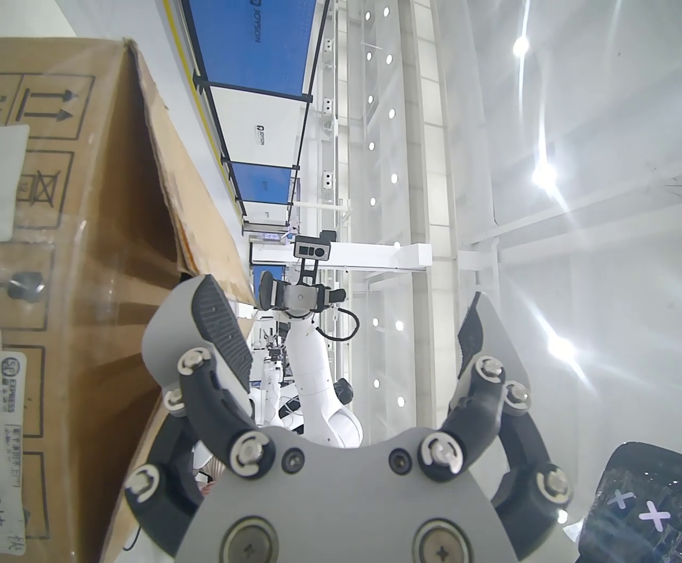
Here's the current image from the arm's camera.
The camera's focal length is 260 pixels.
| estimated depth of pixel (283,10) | 6 ft |
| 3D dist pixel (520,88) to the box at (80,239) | 18 ft |
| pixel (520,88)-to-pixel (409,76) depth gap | 6 ft |
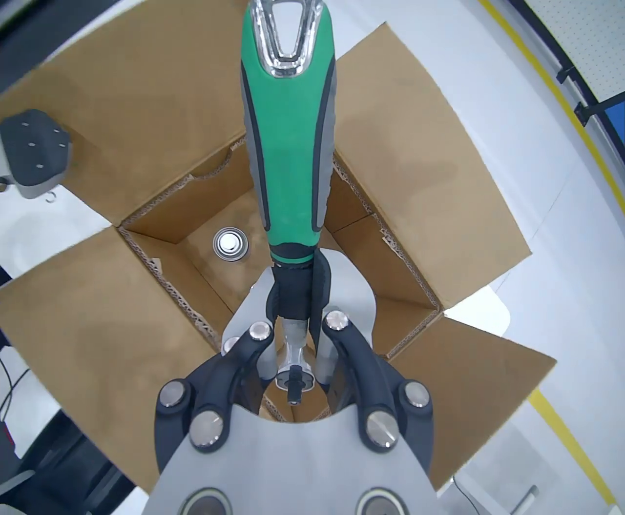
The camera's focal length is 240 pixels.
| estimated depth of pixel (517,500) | 4 ft |
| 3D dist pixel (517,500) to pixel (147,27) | 8 ft |
